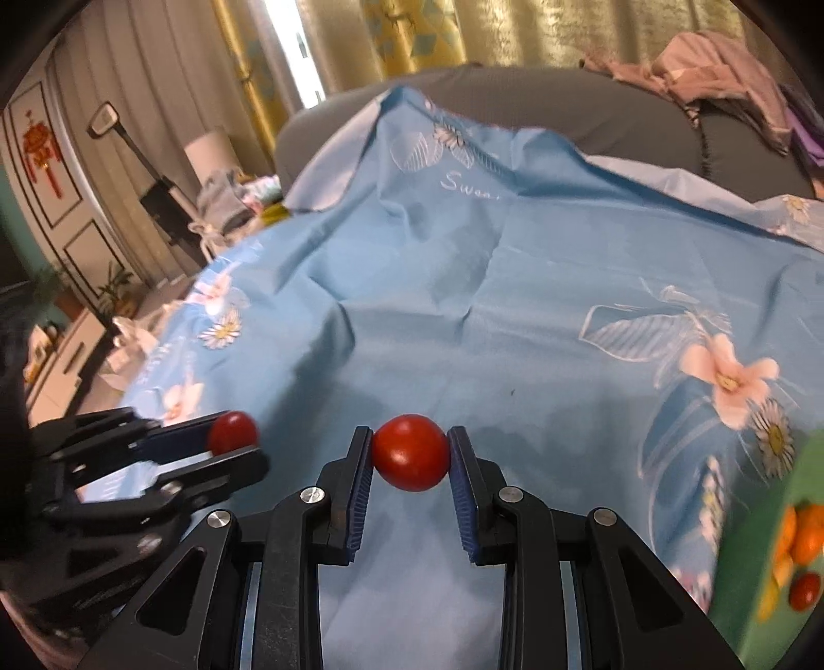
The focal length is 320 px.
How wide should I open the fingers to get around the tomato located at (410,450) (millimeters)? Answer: It measures about 26 millimeters.
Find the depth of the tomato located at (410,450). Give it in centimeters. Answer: Roughly 10.4 centimeters.
